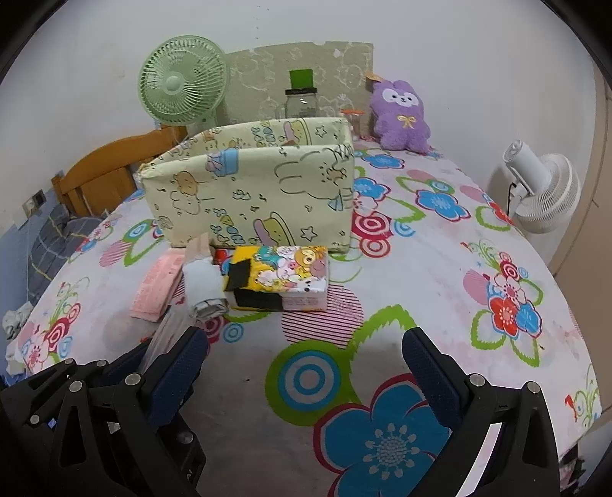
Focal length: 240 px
ok so the surface at [409, 279] and the surface at [442, 105], which one is further away from the camera in this shot Answer: the surface at [442, 105]
Tell me the distance from the viewpoint to the surface at [160, 237]. Answer: 26cm
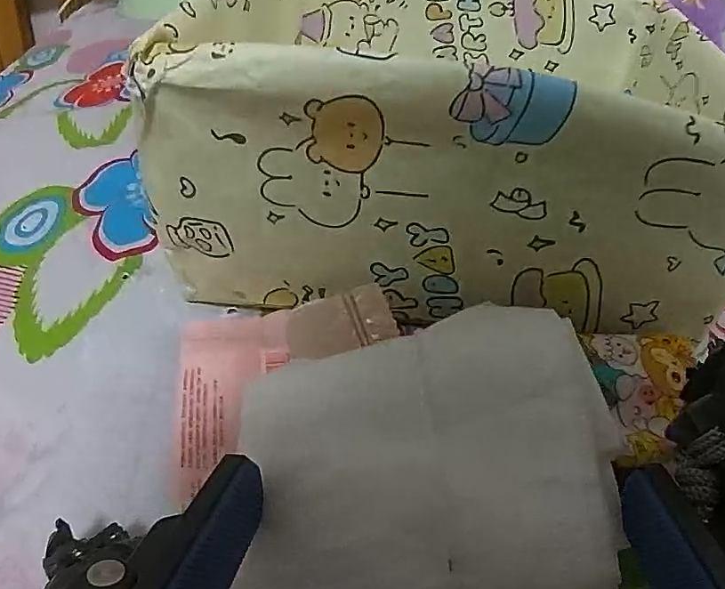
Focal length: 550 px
ok so the surface at [648, 419] and the surface at [37, 101], which one is further away from the camera in this shot Answer: the surface at [37, 101]
Tell me the distance from the viewpoint to the surface at [717, 566]. Answer: 6cm
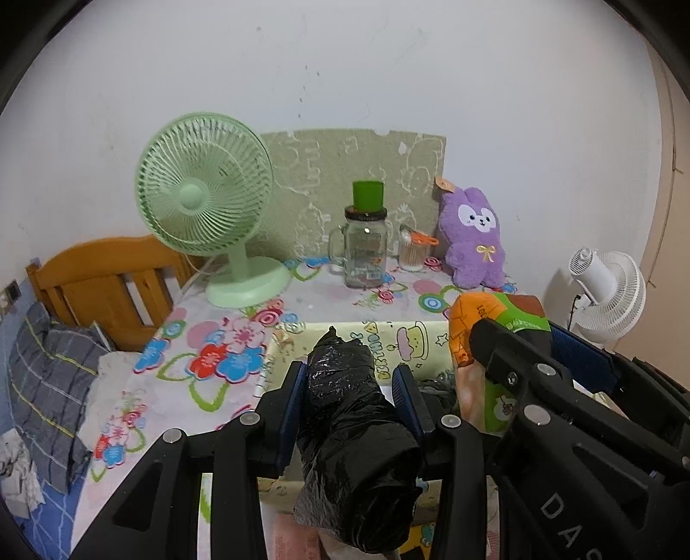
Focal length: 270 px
ok so the surface at [166, 175] and the surface at [412, 284], which one is further away from the camera in this shot Answer: the surface at [412, 284]
Tell me the distance from the viewpoint to the surface at [339, 269]. Answer: 54cm
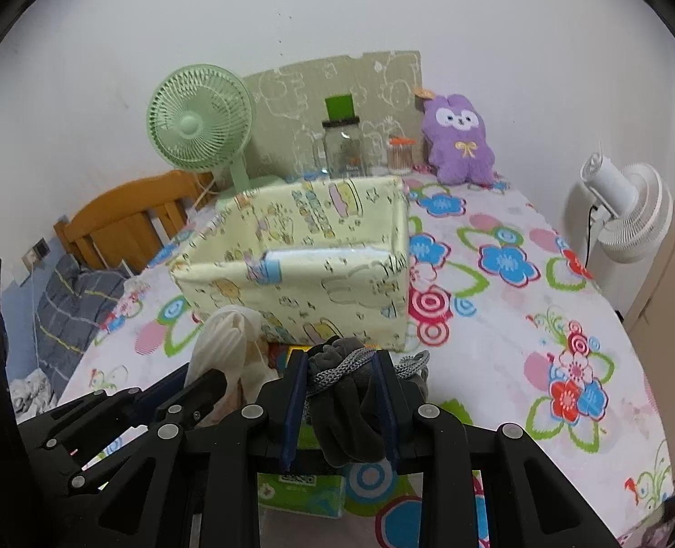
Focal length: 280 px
ok so the surface at [317, 448] and the surface at [492, 208], which one is further away from the camera in this shot Answer: the surface at [492, 208]
Tell me the distance from the viewpoint to the surface at [212, 80]. Answer: 35cm
